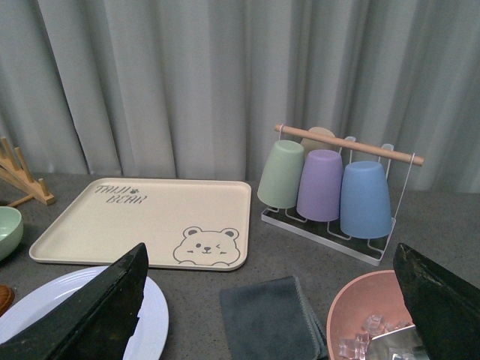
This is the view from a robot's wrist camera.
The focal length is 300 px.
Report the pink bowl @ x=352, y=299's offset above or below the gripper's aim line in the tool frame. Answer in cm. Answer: 22 cm down
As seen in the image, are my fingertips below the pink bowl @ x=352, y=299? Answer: no
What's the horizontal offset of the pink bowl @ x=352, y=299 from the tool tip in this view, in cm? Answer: 12 cm to the right
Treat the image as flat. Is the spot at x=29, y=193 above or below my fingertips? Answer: above
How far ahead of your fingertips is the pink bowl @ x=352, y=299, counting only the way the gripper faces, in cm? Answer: approximately 16 cm
